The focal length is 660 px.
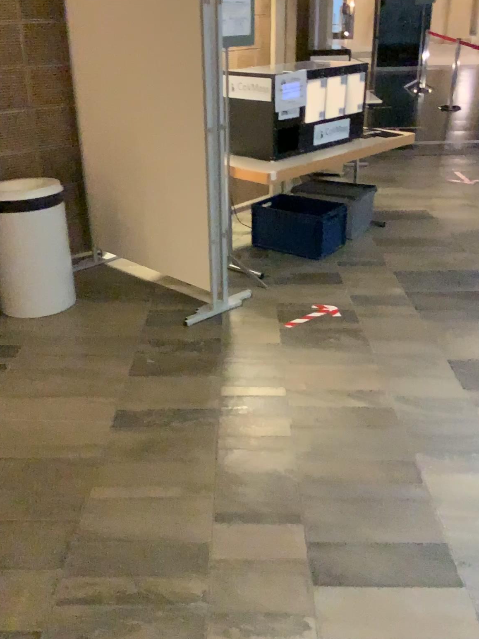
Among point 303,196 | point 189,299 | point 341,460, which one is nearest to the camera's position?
point 341,460

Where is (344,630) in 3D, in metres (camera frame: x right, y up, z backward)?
(0.29, -0.85, -1.86)

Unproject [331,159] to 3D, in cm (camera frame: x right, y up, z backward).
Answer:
(62, 108, -442)

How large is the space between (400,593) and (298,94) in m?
3.12

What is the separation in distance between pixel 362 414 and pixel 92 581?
133 centimetres

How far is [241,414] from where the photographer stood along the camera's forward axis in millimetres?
2863

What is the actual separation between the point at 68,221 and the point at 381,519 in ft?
10.1

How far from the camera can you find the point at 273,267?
442 cm

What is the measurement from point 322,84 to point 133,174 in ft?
4.80

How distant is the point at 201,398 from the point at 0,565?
1152mm

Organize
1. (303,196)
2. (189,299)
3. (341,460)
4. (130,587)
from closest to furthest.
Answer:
(130,587), (341,460), (189,299), (303,196)

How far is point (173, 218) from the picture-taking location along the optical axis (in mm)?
3765

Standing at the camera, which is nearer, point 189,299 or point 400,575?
point 400,575

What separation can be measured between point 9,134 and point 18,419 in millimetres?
2051

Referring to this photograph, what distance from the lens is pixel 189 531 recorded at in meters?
2.21

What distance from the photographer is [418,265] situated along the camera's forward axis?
4458 millimetres

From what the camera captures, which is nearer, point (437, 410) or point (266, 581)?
point (266, 581)

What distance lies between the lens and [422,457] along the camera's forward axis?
8.39 ft

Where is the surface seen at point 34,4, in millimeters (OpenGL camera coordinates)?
(-1239, 1902, -3860)

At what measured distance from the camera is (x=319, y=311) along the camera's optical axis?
12.4 feet

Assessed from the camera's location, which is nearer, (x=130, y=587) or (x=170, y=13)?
(x=130, y=587)

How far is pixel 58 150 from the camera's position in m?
4.27

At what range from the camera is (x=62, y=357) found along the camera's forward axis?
3340 mm
